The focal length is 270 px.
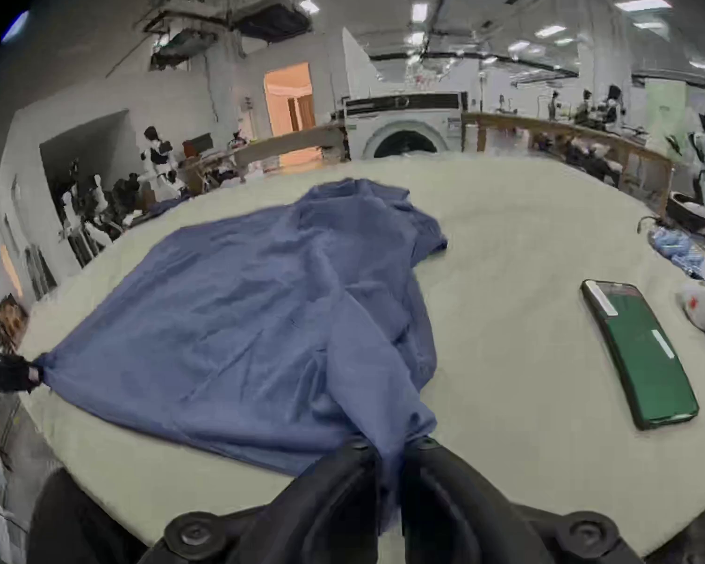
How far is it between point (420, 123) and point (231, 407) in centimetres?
141.5

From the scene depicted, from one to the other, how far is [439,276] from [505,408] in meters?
0.148

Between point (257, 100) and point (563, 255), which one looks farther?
point (257, 100)

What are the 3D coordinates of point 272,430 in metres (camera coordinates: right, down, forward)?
(-0.053, 0.091, 0.146)

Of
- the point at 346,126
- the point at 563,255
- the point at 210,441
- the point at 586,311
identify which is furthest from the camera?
the point at 346,126

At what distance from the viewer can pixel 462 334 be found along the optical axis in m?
0.190

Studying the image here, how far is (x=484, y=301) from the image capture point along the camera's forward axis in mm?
214

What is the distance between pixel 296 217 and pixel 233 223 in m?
0.158

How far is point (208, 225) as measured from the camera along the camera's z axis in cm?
51.7

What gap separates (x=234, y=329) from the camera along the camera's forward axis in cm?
24.0

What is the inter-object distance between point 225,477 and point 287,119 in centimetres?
709.3

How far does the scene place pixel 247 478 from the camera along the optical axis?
0.129m

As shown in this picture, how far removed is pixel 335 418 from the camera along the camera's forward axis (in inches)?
4.92

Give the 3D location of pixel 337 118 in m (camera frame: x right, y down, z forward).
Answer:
(-0.206, -1.706, 2.463)

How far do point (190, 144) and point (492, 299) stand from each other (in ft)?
19.561

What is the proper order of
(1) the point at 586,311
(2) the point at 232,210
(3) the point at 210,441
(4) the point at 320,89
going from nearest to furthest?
(3) the point at 210,441 → (1) the point at 586,311 → (2) the point at 232,210 → (4) the point at 320,89

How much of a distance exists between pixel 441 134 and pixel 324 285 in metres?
1.306

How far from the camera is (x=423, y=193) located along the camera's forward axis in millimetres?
473

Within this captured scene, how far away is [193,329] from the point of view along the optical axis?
0.825 feet

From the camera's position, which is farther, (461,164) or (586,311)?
(461,164)

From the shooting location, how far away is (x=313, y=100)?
5.229m

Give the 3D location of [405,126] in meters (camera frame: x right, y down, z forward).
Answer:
(0.241, -0.802, 1.204)

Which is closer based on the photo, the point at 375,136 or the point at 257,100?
the point at 375,136
